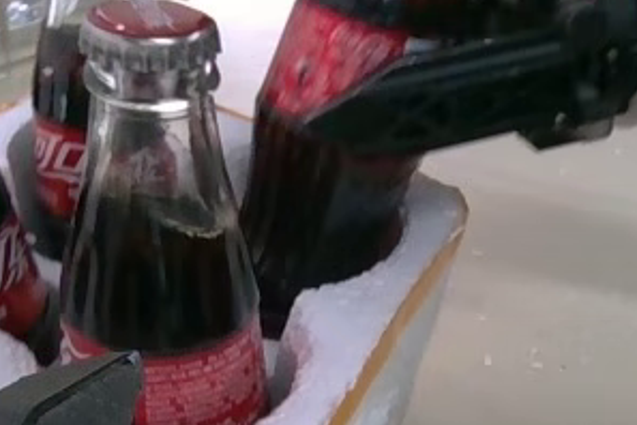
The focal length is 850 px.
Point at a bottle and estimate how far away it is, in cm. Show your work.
Pixel: (155, 269)
Edge pixels: (72, 233), (236, 217)
Size in pixels = sqrt((236 - 72)^2 + (233 - 217)^2) = 165 px
Physical size ≈ 3.7 cm
Distance from the camera = focal length * physical size / size in pixels = 850 * 3.7 / 165 = 19.1 cm
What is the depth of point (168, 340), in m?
0.195
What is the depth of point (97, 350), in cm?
19.6
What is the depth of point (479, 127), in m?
0.234
